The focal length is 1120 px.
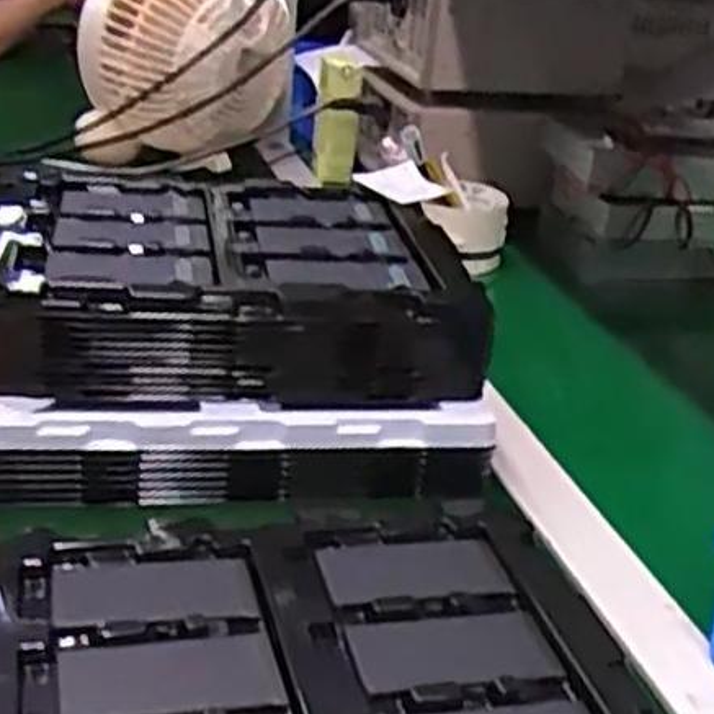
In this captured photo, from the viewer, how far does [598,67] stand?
106.3 cm

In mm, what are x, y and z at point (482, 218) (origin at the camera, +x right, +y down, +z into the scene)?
(106, -117, 953)

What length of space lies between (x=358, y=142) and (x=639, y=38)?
284 millimetres

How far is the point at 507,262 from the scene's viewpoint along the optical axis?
3.200 ft

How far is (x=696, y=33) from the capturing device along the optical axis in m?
1.06

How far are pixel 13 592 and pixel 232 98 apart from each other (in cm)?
66.5

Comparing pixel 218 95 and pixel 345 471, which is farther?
pixel 218 95

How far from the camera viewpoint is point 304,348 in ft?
1.94

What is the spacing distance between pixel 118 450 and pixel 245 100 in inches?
22.97

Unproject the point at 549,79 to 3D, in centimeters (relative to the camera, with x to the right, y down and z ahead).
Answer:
(18.3, -26.3, 107.6)

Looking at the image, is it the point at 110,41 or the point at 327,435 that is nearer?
the point at 327,435

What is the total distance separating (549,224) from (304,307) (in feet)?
1.45

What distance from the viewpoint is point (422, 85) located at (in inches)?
41.14

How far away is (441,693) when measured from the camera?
0.46 meters

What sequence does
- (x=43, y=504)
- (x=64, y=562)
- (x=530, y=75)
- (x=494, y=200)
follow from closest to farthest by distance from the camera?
(x=64, y=562) → (x=43, y=504) → (x=494, y=200) → (x=530, y=75)

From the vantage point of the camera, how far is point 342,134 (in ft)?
3.77

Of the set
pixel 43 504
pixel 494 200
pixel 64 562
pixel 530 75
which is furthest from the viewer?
pixel 530 75

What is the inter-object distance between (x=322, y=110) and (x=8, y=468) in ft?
2.10

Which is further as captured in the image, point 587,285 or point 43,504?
point 587,285

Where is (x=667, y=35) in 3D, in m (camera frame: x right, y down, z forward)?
(0.288, -0.299, 1.057)

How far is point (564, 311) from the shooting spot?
0.86 metres

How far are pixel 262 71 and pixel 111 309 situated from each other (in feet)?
1.82

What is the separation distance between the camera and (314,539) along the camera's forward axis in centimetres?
55.1
